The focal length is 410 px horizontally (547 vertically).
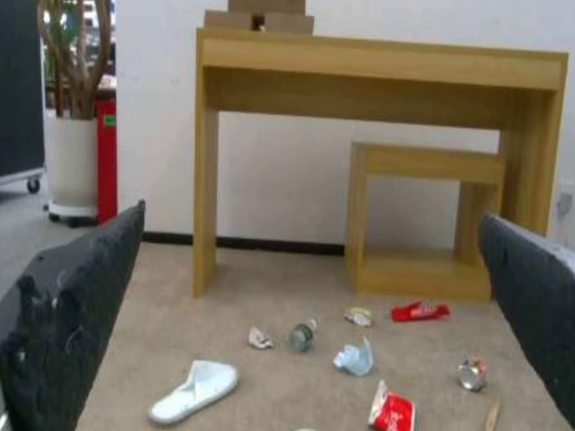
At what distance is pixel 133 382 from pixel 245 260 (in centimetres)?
98.5

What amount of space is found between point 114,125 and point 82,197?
386mm

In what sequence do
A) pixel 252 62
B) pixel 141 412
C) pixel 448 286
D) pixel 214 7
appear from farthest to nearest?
pixel 214 7, pixel 448 286, pixel 252 62, pixel 141 412

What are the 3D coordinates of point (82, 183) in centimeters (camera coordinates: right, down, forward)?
(-118.5, -13.7, 232.8)

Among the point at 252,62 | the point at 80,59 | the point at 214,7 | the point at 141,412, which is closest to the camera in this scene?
the point at 141,412

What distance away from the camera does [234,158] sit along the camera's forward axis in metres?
2.166

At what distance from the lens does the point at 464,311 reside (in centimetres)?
164.2

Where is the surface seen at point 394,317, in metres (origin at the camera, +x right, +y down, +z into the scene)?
(0.401, 0.288, 1.532)

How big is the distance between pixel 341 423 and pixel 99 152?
1.870 metres

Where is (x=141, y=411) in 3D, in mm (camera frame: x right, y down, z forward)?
(-359, 362, 988)

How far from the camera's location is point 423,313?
1.534 meters

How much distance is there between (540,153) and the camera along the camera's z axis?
1584 mm

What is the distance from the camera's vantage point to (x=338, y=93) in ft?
5.992

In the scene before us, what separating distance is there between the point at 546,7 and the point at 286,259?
1.615 metres

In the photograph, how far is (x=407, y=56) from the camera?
4.920ft

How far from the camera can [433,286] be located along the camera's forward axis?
174.5 cm

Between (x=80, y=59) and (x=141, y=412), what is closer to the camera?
(x=141, y=412)

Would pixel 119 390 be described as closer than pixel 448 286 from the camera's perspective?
Yes

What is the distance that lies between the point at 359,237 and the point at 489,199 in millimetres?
574

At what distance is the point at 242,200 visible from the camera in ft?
7.166

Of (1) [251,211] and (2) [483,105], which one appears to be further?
(1) [251,211]

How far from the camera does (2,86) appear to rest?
8.756 ft

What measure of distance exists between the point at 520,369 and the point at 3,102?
3.126 m
